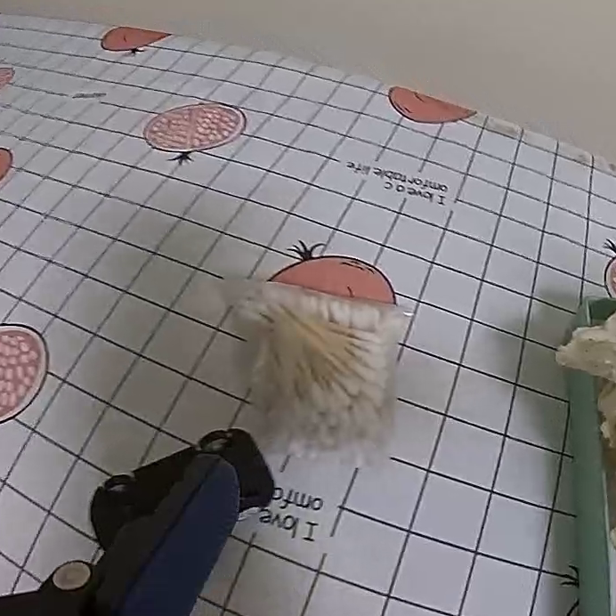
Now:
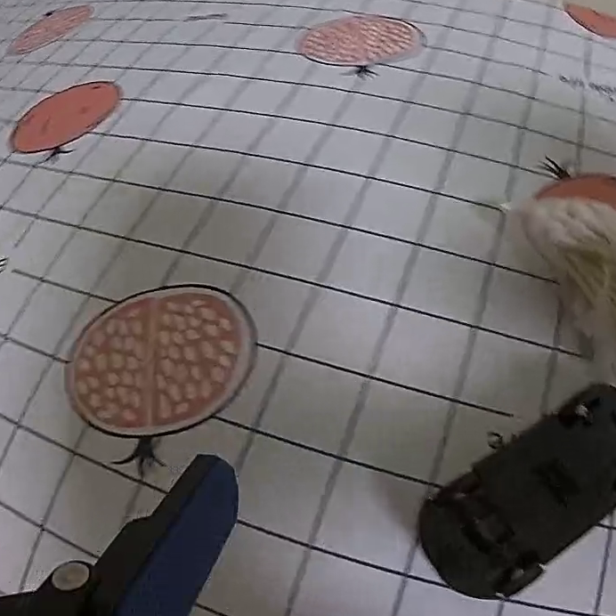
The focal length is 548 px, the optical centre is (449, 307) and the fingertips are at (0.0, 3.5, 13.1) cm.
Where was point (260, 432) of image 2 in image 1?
[36, 432]
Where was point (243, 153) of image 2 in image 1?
[76, 225]
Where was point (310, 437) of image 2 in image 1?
[64, 440]
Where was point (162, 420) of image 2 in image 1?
out of view
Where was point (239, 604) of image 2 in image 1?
[3, 543]
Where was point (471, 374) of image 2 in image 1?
[174, 411]
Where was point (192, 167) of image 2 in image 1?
[41, 233]
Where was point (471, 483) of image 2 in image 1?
[125, 482]
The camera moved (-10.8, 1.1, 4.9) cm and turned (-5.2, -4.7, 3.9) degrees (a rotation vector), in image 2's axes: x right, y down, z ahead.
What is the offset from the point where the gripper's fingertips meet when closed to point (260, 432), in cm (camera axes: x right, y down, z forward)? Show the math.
Match in image 1: (36, 432)
Lens distortion: too large to triangulate
Depth by eye ≈ 16.2 cm
Right of the camera ≈ -6.0 cm
Down from the camera ≈ 3.9 cm
From the fingertips = (right, down, depth) - fingertips = (-6.0, 3.9, 16.2) - (0.0, 3.5, 13.1) = (-6.0, 0.4, 3.1) cm
If I closed now, would that point be between the fingertips? no
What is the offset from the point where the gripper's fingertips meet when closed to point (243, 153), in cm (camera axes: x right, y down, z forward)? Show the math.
Match in image 1: (76, 225)
Lens distortion: too large to triangulate
Depth by eye ≈ 22.8 cm
Right of the camera ≈ -9.3 cm
Down from the camera ≈ -7.0 cm
From the fingertips = (right, down, depth) - fingertips = (-9.3, -7.0, 22.8) - (0.0, 3.5, 13.1) = (-9.3, -10.5, 9.7) cm
If I closed now, would that point be between the fingertips? no
